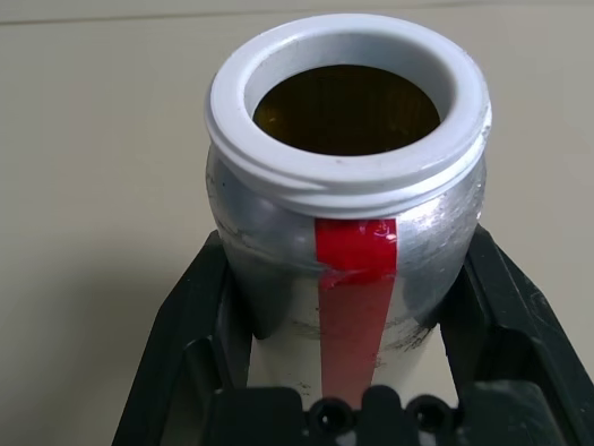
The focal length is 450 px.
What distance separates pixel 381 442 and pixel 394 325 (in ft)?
0.097

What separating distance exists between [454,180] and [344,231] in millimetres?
19

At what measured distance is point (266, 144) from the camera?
0.067 meters

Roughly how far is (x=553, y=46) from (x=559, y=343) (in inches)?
11.14

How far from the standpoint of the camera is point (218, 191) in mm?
76

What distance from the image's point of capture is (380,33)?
3.26 inches

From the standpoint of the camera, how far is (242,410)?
0.207 feet

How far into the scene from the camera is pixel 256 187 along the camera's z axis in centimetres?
6.7

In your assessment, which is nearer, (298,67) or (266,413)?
(266,413)

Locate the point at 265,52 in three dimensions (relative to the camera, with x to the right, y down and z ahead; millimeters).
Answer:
(-6, -31, 81)

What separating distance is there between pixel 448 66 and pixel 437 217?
2.8cm

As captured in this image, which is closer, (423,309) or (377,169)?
(377,169)

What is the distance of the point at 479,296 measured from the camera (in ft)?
0.272

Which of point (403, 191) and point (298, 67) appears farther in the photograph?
point (298, 67)

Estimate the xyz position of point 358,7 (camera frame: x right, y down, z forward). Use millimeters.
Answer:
(44, -155, 314)

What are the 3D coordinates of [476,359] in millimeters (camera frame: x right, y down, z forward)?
(34, 26, 83)

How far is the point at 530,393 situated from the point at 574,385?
1.1 centimetres

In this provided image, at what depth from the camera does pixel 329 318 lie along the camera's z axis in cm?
8.1

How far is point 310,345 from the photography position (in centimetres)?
9.1

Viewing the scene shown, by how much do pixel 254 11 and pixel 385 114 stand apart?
0.267 metres

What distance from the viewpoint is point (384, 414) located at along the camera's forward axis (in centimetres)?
6.1
